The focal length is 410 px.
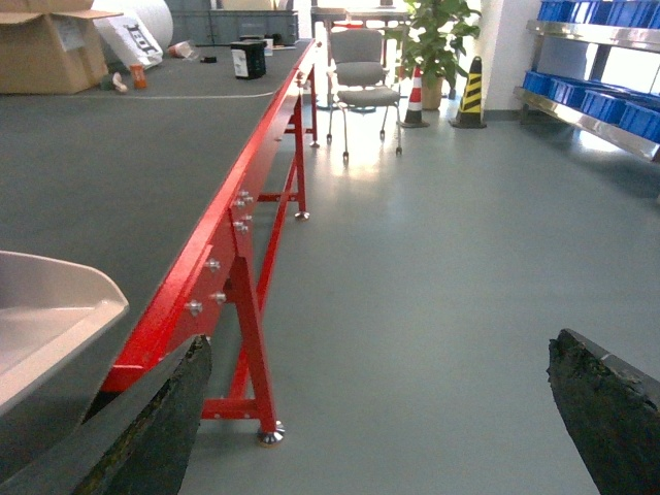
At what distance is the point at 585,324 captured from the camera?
1629mm

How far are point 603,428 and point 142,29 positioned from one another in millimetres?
2373

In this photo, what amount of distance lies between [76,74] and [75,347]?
1.57 metres

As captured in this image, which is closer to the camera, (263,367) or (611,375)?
(611,375)

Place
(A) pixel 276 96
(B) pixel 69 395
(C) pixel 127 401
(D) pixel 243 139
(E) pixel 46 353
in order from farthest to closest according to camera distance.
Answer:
1. (A) pixel 276 96
2. (D) pixel 243 139
3. (B) pixel 69 395
4. (E) pixel 46 353
5. (C) pixel 127 401

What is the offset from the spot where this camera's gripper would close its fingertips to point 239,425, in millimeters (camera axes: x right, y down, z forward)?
(-301, 484, 1129)

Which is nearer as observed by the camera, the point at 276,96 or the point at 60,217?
the point at 60,217

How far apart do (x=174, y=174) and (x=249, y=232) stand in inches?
7.52

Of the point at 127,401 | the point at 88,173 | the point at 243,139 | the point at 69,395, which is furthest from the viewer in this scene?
the point at 243,139

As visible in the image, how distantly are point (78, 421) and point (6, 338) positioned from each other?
8.8cm

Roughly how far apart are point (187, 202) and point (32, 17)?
108.0 cm

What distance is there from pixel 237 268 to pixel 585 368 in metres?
0.75

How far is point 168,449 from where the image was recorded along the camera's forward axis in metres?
0.08

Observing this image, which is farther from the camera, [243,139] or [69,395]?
[243,139]

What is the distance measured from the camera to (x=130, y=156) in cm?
90.0

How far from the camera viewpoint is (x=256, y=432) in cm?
120.9

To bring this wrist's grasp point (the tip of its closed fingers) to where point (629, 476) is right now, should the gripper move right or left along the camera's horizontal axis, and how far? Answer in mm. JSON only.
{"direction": "right", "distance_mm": 43}

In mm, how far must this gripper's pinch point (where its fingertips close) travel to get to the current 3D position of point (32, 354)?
281

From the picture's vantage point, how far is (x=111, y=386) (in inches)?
14.51

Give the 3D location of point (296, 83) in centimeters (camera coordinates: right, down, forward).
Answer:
(-17.5, -74.0, 175.9)

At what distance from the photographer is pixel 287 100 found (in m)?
1.47

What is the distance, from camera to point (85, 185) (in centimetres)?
77.2

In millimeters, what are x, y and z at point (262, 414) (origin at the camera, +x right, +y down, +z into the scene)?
(-200, 422, 1098)

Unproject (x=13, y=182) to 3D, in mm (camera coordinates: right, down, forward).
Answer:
(-618, -142, 783)

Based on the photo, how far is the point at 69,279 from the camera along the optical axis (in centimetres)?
31.0

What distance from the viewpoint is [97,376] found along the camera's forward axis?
1.218 ft

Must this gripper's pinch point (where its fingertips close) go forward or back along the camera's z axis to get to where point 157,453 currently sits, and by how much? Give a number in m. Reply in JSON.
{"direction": "back", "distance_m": 0.024}
